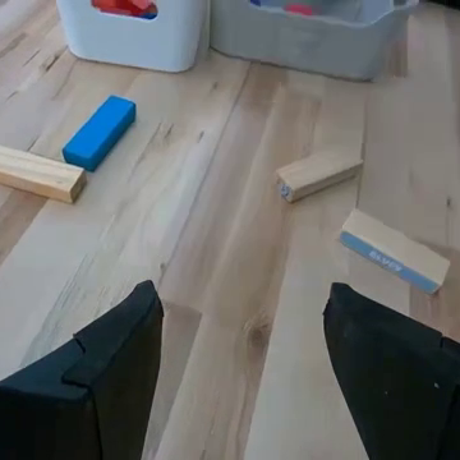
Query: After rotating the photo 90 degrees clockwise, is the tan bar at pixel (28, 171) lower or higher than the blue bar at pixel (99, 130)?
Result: higher
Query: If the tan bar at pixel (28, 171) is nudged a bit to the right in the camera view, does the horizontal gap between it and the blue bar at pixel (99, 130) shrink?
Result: yes
